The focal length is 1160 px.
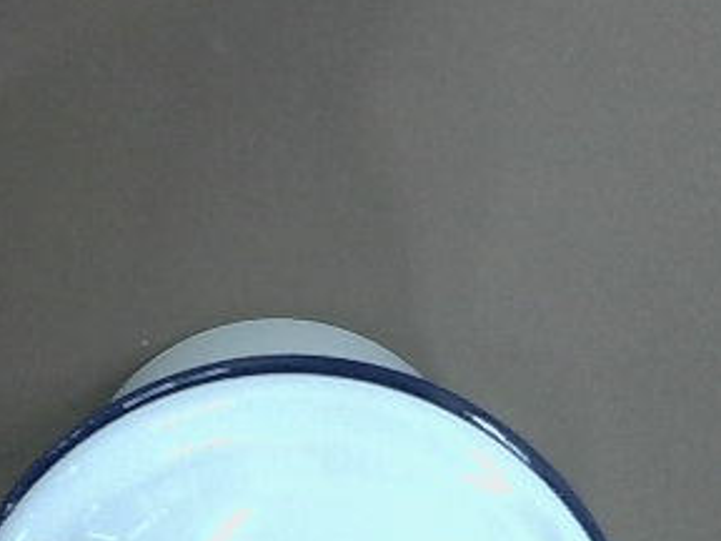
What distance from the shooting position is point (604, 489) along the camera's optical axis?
29.1 cm

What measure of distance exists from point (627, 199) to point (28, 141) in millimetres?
143

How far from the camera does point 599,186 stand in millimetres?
284

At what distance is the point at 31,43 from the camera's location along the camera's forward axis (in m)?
0.267

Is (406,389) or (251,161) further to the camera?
(251,161)

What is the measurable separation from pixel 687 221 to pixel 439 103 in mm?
65

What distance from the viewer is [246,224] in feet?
0.907

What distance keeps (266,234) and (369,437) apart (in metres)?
0.104

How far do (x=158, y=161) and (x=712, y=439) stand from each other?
0.482 ft

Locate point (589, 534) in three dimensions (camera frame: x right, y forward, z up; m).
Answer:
(0.035, 0.190, -0.040)

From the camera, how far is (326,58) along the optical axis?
0.275 meters

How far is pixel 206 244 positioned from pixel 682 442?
0.122 m

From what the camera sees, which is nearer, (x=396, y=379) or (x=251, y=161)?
(x=396, y=379)

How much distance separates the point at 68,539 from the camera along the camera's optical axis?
0.587 feet

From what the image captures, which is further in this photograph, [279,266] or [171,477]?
[279,266]

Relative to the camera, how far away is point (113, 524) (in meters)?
0.178

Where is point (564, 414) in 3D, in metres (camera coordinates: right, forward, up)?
(0.048, 0.288, -0.034)

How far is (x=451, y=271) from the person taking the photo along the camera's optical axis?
282 millimetres

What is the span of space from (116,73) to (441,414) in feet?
0.429

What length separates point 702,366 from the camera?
0.291 m

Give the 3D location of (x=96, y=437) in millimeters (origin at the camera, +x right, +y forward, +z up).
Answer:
(-40, 178, -25)
